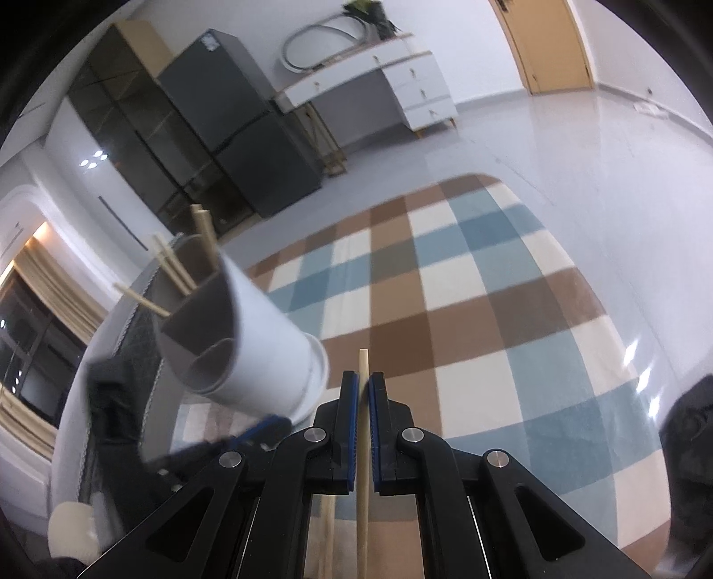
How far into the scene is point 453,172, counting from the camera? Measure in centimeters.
The camera is 111.4 cm from point 453,172.
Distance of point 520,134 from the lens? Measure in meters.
It's roughly 1.113 m from the lens.
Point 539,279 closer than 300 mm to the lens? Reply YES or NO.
YES.
